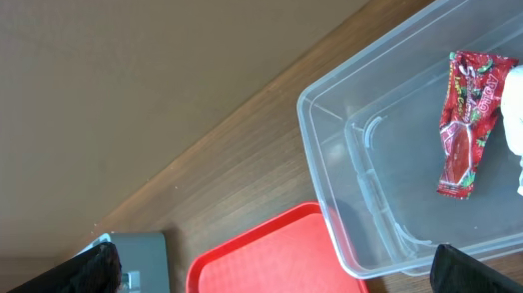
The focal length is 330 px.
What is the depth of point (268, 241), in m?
0.445
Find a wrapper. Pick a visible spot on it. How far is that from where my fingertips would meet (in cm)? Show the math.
Where the fingertips would meet: at (274, 259), depth ≈ 9.5 cm
Wrapper: at (469, 120), depth ≈ 29.7 cm
Ahead = object depth - fingertip depth = 29.7 - 9.5 = 20.2 cm
Right of the fingertips ≈ 17.8 cm
Down from the fingertips ≈ -5.3 cm
Straight-line distance = √(ahead² + right² + down²) = √(20.2² + 17.8² + (-5.3)²) = 27.4 cm
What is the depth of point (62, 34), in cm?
36.0
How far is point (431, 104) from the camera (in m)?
0.342
